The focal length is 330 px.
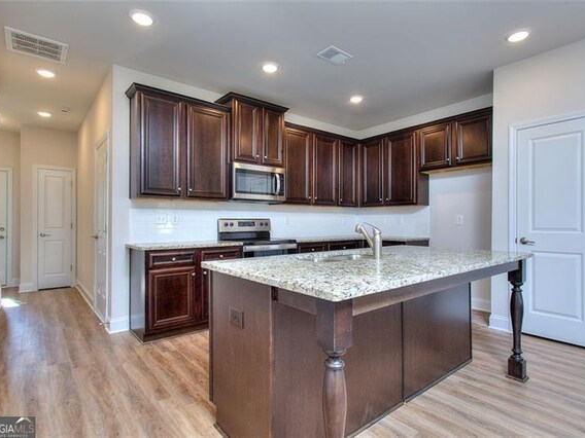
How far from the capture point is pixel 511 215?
10.5ft

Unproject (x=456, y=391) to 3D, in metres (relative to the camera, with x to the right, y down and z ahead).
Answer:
(1.05, 1.10, 2.10)

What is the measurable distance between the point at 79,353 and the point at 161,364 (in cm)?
79

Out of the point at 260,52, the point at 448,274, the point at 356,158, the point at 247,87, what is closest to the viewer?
the point at 448,274

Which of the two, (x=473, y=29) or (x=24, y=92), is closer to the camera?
(x=473, y=29)

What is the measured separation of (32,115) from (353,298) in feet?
18.9

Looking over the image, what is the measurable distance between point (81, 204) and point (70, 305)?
171 centimetres

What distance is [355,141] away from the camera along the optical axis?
5214 millimetres

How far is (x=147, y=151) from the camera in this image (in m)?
3.23

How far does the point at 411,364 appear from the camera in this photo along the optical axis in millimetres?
2038

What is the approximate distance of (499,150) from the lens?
3309mm

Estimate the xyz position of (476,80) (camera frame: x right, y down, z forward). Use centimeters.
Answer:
(201, -151, 358)

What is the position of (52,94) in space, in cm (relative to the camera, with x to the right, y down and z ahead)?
(-289, -151, 409)

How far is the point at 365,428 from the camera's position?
175 cm

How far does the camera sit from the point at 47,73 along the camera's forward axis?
11.6ft

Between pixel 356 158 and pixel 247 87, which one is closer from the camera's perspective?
pixel 247 87

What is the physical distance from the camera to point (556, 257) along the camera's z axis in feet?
9.65

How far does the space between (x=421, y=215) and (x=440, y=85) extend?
180cm

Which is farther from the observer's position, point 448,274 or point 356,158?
point 356,158

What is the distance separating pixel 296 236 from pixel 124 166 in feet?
8.09

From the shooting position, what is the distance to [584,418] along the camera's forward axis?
5.86 feet

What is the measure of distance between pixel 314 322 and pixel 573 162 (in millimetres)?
2868

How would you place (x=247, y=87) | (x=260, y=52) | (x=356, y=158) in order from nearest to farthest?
(x=260, y=52) < (x=247, y=87) < (x=356, y=158)
